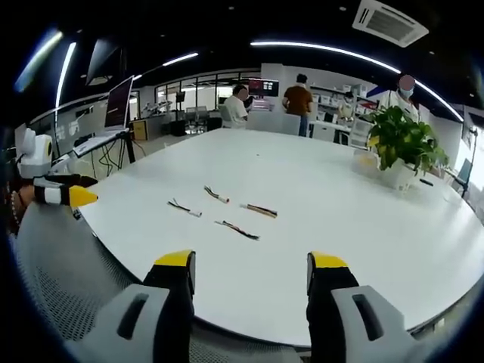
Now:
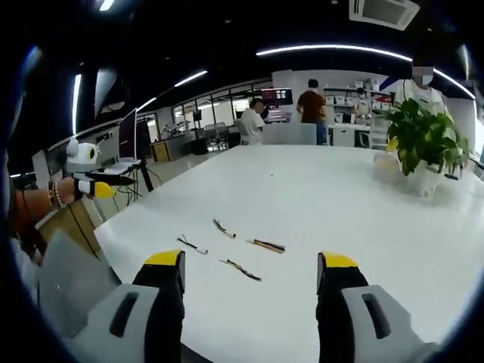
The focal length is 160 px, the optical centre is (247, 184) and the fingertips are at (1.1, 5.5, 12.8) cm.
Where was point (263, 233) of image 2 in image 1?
[255, 200]
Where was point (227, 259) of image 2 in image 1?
[223, 220]
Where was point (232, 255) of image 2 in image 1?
[227, 218]
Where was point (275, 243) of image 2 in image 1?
[268, 208]
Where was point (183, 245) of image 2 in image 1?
[174, 208]
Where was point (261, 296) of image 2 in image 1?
[259, 254]
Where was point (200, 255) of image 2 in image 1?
[194, 217]
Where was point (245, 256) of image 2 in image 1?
[240, 218]
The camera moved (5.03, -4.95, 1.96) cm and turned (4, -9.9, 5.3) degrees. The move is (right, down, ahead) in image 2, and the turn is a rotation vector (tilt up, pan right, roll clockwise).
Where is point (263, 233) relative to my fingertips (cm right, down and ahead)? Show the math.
Match in image 1: (255, 200)
Lens distortion: too large to triangulate
Estimated depth ~ 33.9 cm
Right of the camera ~ 3.5 cm
Down from the camera ~ 10.7 cm
From the fingertips = (right, down, depth) - fingertips = (3.5, 10.7, 33.9) - (1.1, 5.5, 12.8) = (2.4, 5.2, 21.1) cm
Between the fingers? no
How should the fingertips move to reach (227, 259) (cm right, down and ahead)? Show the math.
Match in image 1: (223, 220)
Lens distortion: small
Corrected for the turn = (223, 220) rotated by (-4, 9.9, -5.3) degrees = (255, 232)
Disparity in x = 255 - 227 = 28 px
Pixels from centre = 255 - 247 = 8 px
Depth = (focal length * move right - pixels from centre * move ahead) / disparity = (160 * 5.03 - 8 * 1.96) / 28 = (804.8 - 15.68) / 28 = 789.12 / 28 = 28.2 cm
Right of the camera ~ -3.8 cm
Down from the camera ~ 14.4 cm
From the fingertips = (right, down, depth) - fingertips = (-3.8, 14.4, 28.2) - (1.1, 5.5, 12.8) = (-4.9, 8.9, 15.4) cm
Between the fingers? no
